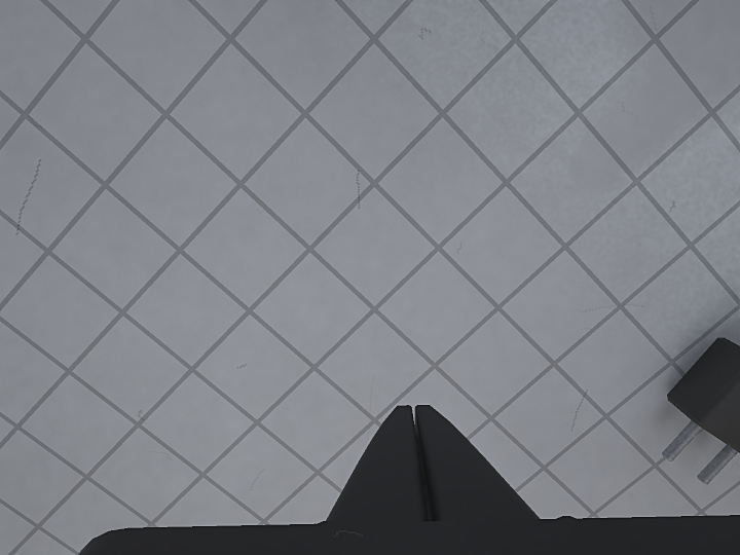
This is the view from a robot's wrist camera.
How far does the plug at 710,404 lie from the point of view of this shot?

7.3 inches

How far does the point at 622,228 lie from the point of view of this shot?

7.4 inches

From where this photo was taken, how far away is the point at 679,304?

7.7 inches

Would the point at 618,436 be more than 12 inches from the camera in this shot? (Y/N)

N

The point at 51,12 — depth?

6.5 inches

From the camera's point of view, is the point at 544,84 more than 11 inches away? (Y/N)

N

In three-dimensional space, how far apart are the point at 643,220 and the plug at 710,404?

2.7 inches

